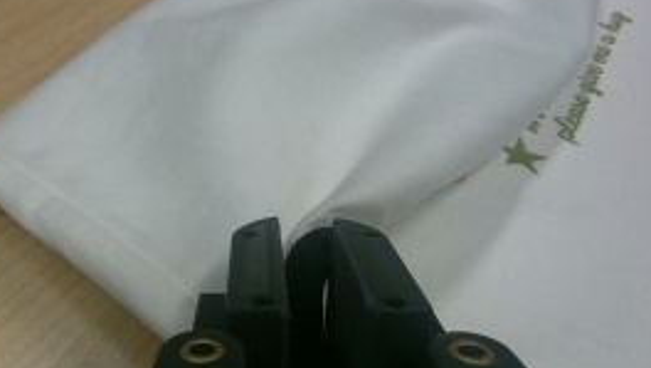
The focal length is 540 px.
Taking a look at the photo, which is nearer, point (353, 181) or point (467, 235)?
point (353, 181)

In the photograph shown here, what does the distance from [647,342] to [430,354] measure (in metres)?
0.116

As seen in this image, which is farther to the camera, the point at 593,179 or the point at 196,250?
the point at 593,179

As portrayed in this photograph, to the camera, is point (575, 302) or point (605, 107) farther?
point (605, 107)

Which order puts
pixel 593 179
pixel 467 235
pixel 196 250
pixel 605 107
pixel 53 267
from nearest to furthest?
pixel 196 250, pixel 53 267, pixel 467 235, pixel 593 179, pixel 605 107

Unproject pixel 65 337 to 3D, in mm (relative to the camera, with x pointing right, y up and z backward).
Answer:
(-69, -40, -131)

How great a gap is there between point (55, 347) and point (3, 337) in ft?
0.047

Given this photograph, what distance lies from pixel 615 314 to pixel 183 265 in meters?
0.123

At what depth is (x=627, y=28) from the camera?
0.256 m

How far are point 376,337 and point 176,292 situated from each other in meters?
0.050

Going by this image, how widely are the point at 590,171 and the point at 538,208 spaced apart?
0.028 metres

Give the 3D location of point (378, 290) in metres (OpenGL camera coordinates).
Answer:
(0.007, -0.015, -0.078)

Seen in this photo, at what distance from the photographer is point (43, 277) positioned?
0.463ft

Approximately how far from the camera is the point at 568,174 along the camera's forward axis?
19.3 cm

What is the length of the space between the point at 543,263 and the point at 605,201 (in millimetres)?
37

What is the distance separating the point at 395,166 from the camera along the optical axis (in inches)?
6.06

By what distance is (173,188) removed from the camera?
5.08 inches

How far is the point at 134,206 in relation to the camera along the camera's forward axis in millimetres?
123

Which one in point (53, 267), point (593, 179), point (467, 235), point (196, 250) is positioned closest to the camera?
point (196, 250)

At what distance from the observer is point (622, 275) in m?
0.169

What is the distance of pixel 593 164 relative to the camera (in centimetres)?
19.8

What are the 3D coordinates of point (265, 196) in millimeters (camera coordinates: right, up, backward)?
(-15, -3, -134)

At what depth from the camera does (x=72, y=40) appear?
0.209m
